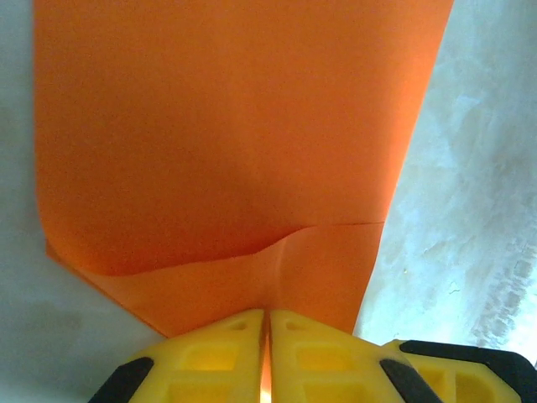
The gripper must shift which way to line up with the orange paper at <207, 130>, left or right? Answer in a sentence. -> The lateral correction needed for the orange paper at <207, 130> is to the left.
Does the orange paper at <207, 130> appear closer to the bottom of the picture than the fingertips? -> No.
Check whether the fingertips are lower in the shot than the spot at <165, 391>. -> No.
